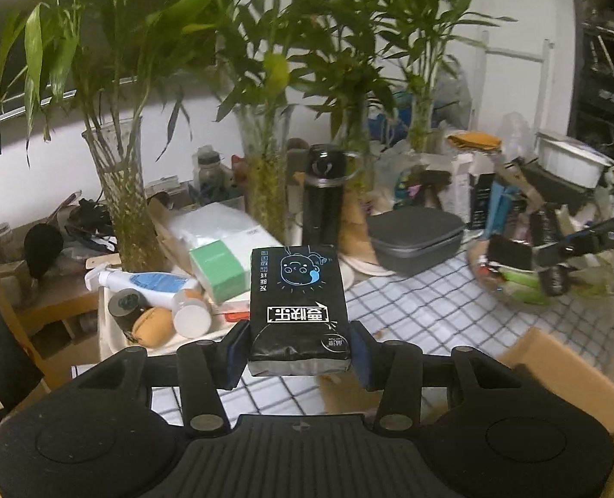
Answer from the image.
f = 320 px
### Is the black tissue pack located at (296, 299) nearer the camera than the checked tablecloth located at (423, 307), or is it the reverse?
the black tissue pack

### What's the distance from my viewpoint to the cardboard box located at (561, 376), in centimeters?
approx. 21.1 cm

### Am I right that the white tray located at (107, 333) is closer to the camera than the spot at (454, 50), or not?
yep

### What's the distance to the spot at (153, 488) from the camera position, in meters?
approx. 0.038 m

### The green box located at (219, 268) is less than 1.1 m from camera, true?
yep

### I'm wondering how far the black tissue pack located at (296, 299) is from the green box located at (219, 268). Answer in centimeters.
approx. 32.2 cm

